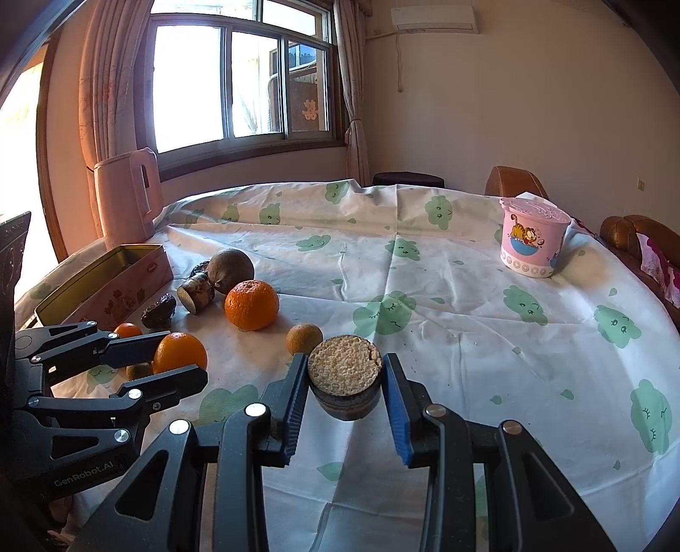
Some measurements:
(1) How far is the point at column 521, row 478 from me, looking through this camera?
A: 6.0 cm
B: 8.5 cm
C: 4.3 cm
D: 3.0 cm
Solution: C
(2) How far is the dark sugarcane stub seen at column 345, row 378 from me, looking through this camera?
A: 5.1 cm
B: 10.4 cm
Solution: B
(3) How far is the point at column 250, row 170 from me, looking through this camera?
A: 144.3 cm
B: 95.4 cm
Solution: A
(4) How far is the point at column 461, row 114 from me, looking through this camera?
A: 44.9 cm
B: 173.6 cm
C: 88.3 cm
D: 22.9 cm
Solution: B
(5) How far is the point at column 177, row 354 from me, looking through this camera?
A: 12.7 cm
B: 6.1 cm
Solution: A
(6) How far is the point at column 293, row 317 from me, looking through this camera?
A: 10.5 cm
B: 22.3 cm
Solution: B
